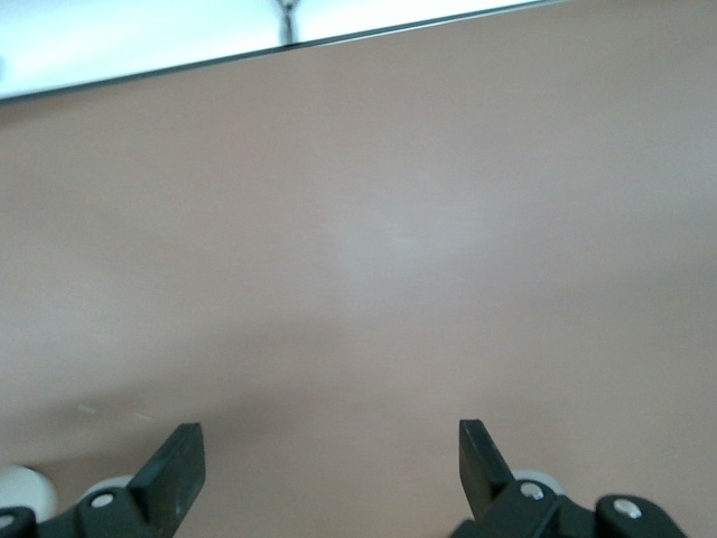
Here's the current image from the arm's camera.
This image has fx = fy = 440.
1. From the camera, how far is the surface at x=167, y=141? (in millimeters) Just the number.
514
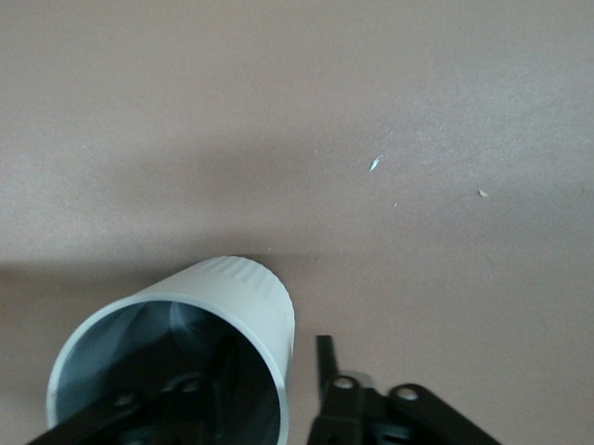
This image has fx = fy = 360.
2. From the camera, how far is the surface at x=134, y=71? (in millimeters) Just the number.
198
